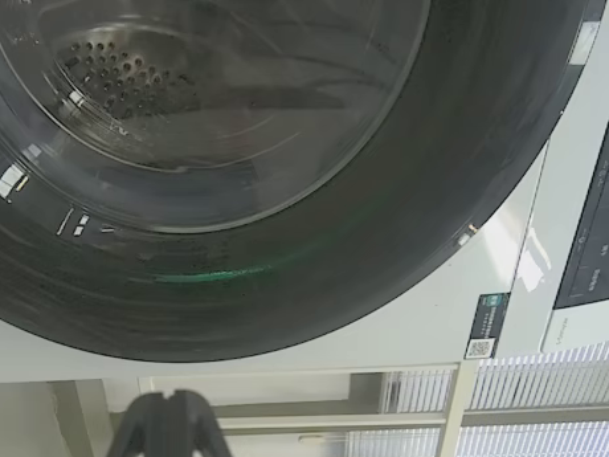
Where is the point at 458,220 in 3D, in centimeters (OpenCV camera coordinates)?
(10.0, -0.2, 46.2)

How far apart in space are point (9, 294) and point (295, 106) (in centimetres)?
24.5

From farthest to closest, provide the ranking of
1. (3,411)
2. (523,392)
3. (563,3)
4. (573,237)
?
(523,392)
(3,411)
(573,237)
(563,3)

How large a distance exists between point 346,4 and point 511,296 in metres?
0.267

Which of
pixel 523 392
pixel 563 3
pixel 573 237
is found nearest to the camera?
pixel 563 3

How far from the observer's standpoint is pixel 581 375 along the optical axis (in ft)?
6.467

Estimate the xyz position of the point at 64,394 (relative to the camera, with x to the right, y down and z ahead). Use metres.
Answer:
(-0.610, 0.422, 1.553)

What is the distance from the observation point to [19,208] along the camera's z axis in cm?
43.7

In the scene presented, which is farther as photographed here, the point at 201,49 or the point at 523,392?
the point at 523,392

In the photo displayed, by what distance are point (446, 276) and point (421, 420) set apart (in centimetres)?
148.3

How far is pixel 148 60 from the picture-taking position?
48.4 cm

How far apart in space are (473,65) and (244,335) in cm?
22.8

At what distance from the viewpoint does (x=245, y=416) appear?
199.1 cm

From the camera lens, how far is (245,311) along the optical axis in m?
0.475

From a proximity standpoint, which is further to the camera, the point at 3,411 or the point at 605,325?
the point at 3,411

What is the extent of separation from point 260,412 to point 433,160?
1673mm

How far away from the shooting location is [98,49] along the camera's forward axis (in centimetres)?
47.7

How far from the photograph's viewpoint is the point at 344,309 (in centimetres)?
47.7

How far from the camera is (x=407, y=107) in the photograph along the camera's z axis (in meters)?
0.457

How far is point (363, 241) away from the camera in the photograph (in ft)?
1.543

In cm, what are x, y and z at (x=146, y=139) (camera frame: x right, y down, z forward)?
(-11.9, -6.7, 49.6)

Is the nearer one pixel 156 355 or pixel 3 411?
pixel 156 355

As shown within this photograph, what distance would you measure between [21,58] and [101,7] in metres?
0.068
